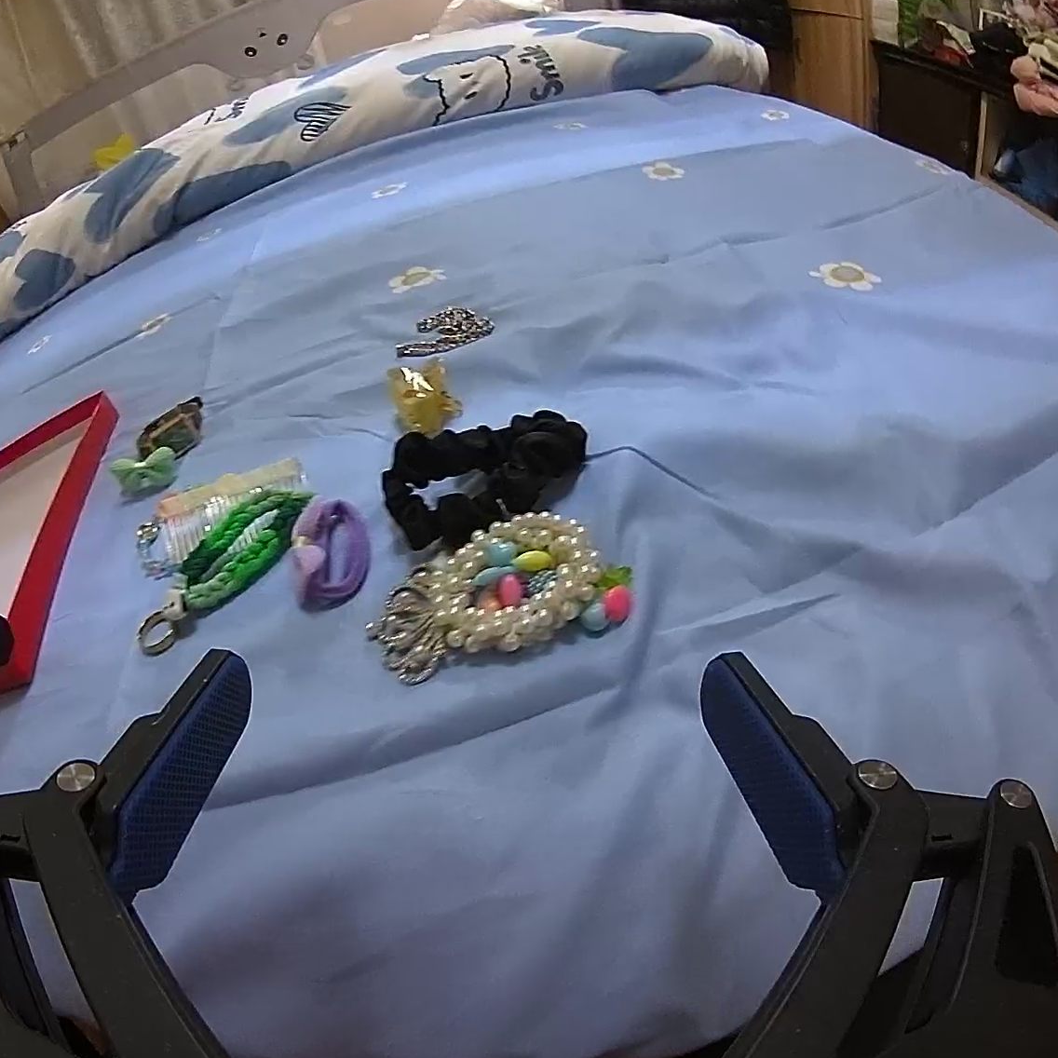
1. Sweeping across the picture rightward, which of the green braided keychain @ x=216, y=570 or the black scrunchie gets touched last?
the black scrunchie
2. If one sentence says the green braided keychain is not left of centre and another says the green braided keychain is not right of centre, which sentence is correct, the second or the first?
the second
